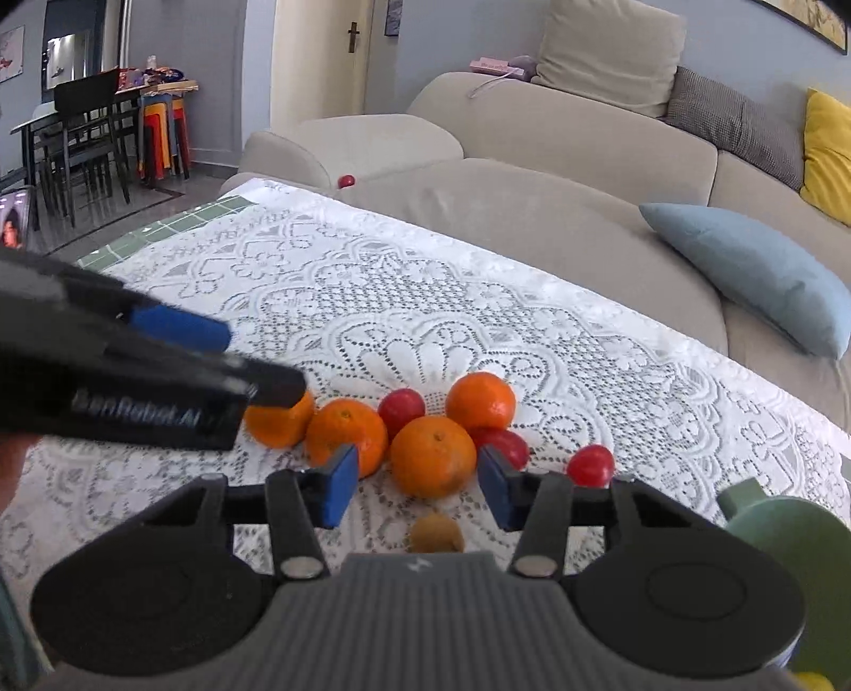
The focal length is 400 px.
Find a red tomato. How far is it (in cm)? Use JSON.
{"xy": [592, 464], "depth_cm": 22.0}
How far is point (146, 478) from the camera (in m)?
0.196
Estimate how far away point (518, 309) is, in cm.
39.2
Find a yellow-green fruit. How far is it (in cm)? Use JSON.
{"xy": [435, 531], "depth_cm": 18.0}
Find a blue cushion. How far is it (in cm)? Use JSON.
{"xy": [751, 262], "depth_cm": 45.9}
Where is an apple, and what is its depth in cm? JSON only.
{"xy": [515, 442], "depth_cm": 22.2}
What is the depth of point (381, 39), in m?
2.133
